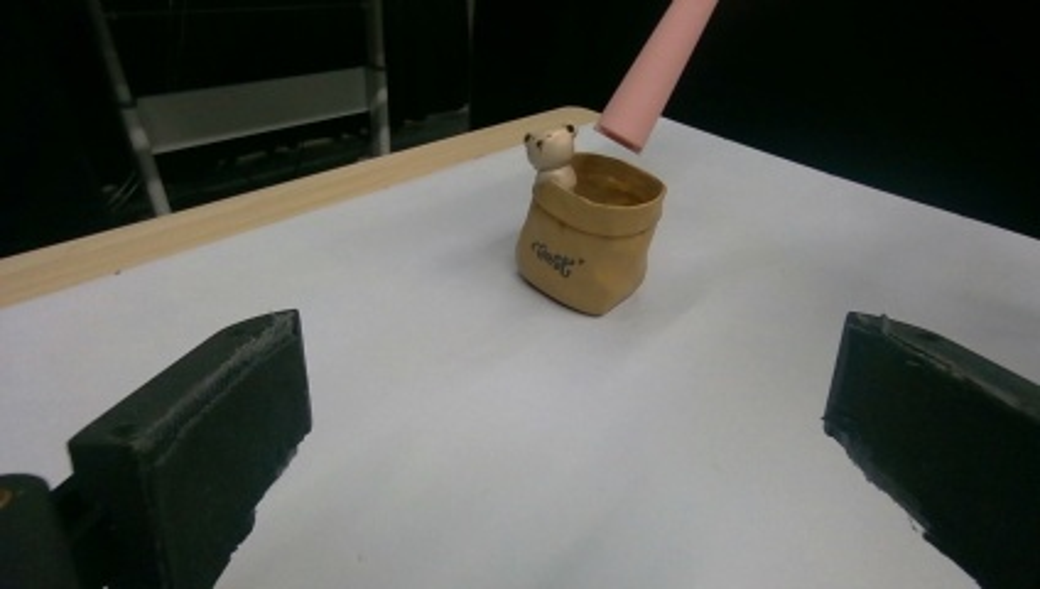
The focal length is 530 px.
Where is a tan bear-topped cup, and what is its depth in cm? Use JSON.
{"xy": [582, 244], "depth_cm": 30.7}
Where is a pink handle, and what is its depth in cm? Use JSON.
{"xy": [634, 111], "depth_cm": 27.0}
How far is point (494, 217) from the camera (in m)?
0.433
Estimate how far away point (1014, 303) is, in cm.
40.4
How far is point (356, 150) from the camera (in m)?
2.168
